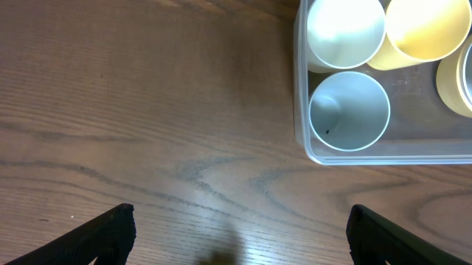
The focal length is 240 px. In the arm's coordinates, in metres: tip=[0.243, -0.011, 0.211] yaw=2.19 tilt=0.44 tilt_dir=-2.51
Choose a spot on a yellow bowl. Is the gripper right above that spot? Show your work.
Yellow bowl: at (426, 23)
Going straight down, the gripper lands at: (237, 155)
Gap right in the image ≈ 0.191 m
Gap up in the image ≈ 0.145 m
Image right, in the arm's axes = (cos(yaw), sin(yaw)) = (cos(2.19), sin(2.19)) = (-0.580, 0.814)
Image up, in the arm's axes = (-sin(yaw), cos(yaw)) = (-0.814, -0.580)
Move = gap right × image right + gap up × image up = 0.191 × (-0.580, 0.814) + 0.145 × (-0.814, -0.580) = (-0.229, 0.071) m
Target = tip + move = (0.243, -0.011) + (-0.229, 0.071) = (0.014, 0.060) m
Distance to move = √((-0.229)² + 0.071²) = 0.240 m
Lined up (within 0.02 m)? 0.240 ≥ 0.02, so no
